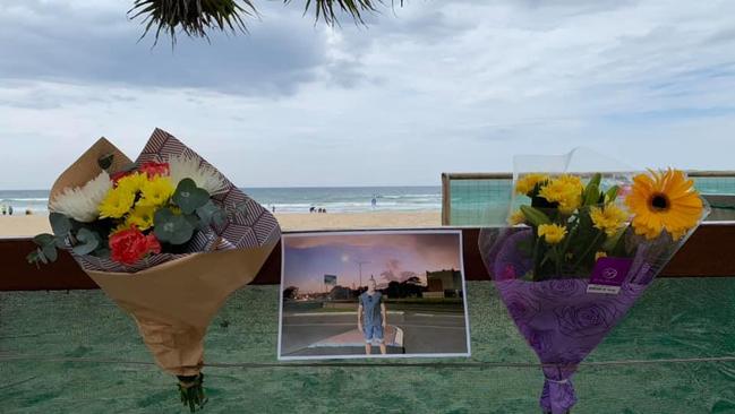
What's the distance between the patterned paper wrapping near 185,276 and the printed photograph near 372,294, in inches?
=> 16.9 inches
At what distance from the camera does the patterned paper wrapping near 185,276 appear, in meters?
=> 1.527 meters
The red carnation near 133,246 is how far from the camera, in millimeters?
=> 1487 millimeters
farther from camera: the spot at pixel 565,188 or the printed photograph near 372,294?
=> The printed photograph near 372,294
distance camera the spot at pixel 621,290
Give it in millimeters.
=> 1602 millimeters
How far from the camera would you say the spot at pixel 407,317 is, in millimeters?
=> 1866 millimeters
